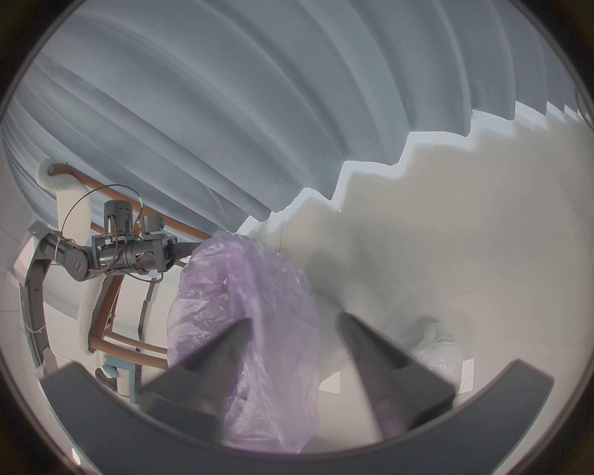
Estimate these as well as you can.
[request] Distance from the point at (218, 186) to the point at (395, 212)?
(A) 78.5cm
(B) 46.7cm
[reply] (B)
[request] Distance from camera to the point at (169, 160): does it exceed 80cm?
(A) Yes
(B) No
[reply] (B)
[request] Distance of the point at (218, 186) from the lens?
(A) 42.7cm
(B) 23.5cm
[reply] (A)
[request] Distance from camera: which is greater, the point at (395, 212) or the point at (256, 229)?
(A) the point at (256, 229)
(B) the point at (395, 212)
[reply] (A)
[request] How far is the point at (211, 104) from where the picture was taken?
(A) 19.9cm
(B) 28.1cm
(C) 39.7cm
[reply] (B)
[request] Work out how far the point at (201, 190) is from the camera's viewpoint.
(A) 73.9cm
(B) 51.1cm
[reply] (B)
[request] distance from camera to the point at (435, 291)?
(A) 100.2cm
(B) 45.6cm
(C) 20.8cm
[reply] (C)
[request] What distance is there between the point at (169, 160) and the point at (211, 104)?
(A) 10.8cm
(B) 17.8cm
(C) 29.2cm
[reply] (B)
